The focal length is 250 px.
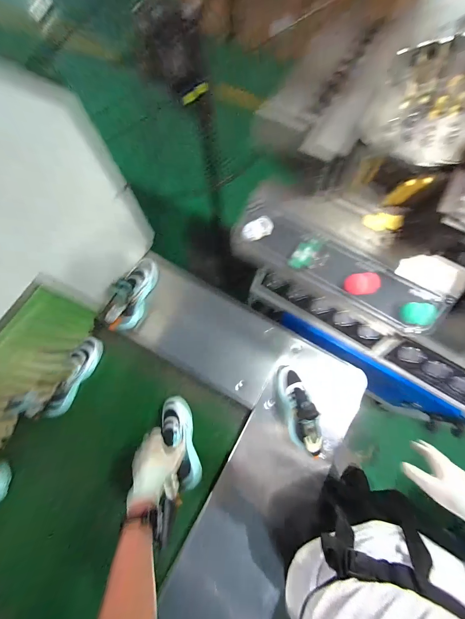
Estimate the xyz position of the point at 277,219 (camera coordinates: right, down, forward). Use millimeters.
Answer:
(92, -184, 502)

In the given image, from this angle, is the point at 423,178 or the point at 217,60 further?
the point at 217,60

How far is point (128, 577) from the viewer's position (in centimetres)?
36.5

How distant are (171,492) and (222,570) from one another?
0.896ft

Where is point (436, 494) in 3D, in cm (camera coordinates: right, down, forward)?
(36.0, 32.8, 43.5)

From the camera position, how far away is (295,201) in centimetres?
53.3

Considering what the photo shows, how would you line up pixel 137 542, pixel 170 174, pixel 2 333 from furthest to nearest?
pixel 170 174 → pixel 2 333 → pixel 137 542

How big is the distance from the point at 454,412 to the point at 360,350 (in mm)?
395

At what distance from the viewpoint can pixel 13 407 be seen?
617 mm

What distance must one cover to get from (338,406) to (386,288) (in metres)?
0.39

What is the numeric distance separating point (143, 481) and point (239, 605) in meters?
0.43

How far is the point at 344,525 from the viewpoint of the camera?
0.44 meters

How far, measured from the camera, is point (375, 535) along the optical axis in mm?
419

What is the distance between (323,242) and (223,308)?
1.221 ft

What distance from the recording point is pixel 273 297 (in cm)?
84.5

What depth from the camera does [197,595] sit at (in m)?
0.57

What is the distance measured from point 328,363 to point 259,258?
406 millimetres

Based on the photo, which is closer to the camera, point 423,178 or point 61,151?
point 423,178

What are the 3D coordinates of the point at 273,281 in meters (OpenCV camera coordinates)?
(0.133, -0.091, 0.795)

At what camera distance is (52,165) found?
55.5 centimetres

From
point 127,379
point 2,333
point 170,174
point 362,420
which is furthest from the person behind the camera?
point 362,420

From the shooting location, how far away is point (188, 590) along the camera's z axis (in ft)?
1.86

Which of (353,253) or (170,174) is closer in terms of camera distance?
(353,253)
